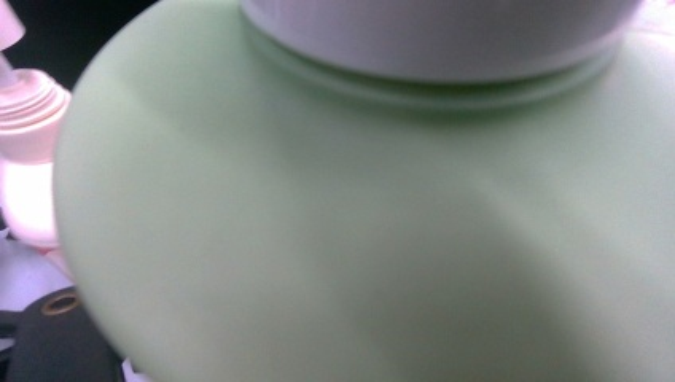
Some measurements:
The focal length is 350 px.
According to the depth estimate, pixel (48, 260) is 32 centimeters from the camera.
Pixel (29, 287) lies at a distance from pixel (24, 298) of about 1 centimeter.
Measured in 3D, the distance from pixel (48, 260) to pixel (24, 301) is 4 centimeters.
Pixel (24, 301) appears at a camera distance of 29 centimeters.
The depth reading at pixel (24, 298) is 29 centimeters.
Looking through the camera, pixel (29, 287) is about 30 centimeters away.
